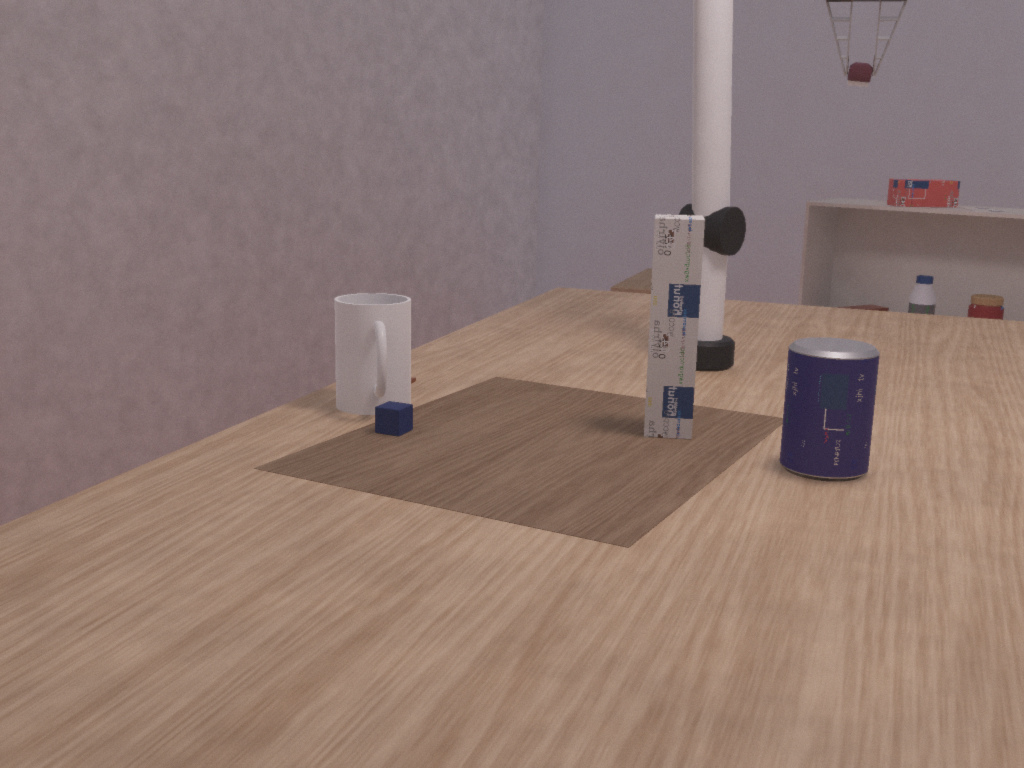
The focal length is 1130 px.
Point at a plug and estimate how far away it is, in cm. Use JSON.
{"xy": [859, 74], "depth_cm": 155.4}
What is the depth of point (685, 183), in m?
4.657
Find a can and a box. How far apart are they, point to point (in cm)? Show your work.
Can: pixel (829, 408), depth ≈ 92.5 cm
Box: pixel (673, 325), depth ≈ 103.3 cm
Difference in the image plane ≈ 13.4 cm
Depth difference = 103.3 - 92.5 = 10.8 cm
Total distance = √(difference in the image plane² + depth difference²) = √(13.4² + 10.8²) = 17.2 cm
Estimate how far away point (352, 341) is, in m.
1.105
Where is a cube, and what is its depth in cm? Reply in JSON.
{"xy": [393, 418], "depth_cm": 104.1}
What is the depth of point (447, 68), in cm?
444.0
